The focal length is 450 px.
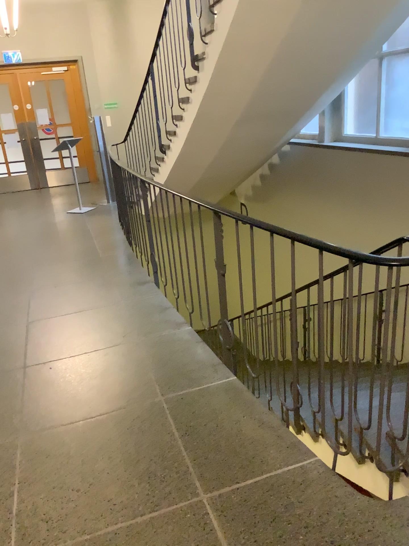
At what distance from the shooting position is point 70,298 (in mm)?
3703

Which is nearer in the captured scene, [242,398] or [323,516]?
[323,516]

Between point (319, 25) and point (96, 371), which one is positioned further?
point (319, 25)

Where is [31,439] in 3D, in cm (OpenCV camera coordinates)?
(-80, 80, 210)

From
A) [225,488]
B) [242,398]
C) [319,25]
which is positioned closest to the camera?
[225,488]

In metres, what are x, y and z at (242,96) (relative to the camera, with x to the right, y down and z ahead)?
(0.35, -1.52, 4.03)

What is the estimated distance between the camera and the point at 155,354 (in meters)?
2.75

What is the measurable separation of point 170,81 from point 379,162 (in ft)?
7.65

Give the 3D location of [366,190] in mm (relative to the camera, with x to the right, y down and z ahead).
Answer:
(1699, -805, 4719)

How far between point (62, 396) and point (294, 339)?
1259 millimetres

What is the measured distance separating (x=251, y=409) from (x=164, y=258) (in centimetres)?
149

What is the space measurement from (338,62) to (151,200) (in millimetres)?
2033

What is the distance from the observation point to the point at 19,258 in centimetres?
486

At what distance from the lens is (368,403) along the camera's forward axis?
6.07ft

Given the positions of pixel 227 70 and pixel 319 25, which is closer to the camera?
pixel 319 25

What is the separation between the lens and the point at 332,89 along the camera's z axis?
436 cm

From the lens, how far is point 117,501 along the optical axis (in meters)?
1.72

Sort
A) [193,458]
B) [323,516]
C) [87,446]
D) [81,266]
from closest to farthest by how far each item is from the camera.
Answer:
[323,516] < [193,458] < [87,446] < [81,266]

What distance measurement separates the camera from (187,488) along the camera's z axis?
1751 millimetres

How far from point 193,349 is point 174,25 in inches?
129

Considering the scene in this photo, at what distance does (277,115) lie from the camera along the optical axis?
451 centimetres

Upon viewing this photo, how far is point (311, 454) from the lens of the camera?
1893mm

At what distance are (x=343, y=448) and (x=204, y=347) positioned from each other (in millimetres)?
975
